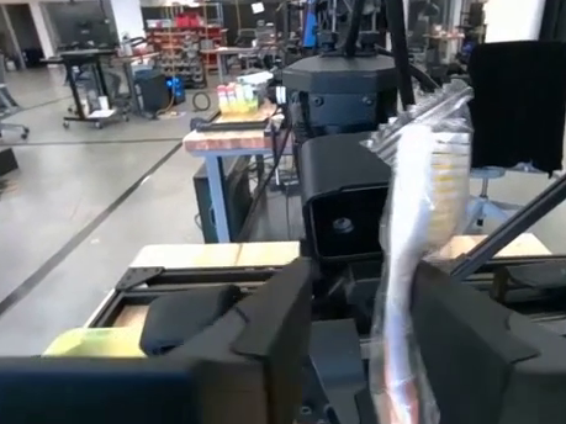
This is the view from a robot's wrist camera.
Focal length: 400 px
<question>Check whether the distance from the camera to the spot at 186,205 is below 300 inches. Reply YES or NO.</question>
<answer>YES</answer>
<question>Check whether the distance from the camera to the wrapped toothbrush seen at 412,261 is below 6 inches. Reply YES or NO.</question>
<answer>YES</answer>
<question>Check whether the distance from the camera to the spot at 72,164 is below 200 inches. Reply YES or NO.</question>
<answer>YES</answer>
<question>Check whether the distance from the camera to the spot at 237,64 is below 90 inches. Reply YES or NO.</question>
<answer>NO</answer>
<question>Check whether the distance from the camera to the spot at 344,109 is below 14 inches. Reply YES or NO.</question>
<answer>YES</answer>
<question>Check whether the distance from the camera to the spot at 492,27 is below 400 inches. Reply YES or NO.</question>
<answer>YES</answer>
